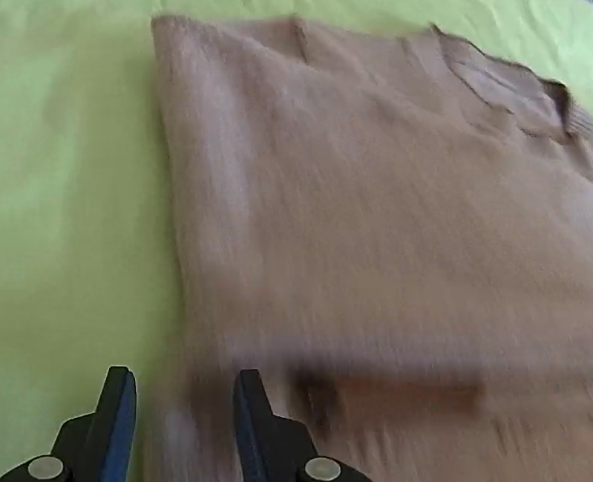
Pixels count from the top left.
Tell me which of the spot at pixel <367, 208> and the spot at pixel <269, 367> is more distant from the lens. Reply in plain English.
Looks like the spot at pixel <367, 208>.
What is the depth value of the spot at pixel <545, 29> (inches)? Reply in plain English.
It's roughly 13.9 inches from the lens.
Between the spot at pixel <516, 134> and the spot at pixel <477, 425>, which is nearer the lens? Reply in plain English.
The spot at pixel <477, 425> is nearer the lens.
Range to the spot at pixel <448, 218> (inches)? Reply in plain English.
The spot at pixel <448, 218> sits about 7.3 inches away.
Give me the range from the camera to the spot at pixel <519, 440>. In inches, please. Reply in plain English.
6.3 inches or so.
